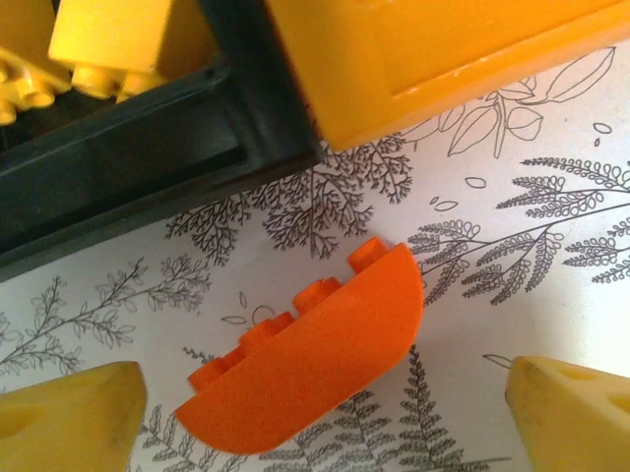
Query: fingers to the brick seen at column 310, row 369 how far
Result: 0.016 m.
